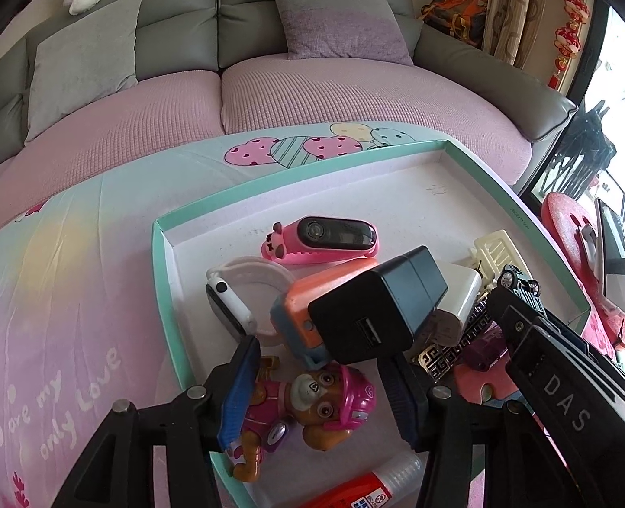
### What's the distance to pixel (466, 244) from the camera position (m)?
About 0.198 meters.

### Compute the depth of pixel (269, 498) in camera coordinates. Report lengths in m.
About 0.095 meters.

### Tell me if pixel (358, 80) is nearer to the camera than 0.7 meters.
Yes.

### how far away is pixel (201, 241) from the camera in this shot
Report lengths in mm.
About 188 millimeters.

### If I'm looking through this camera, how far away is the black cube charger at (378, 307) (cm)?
About 8.8 centimeters.

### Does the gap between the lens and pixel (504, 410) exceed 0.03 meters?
Yes.

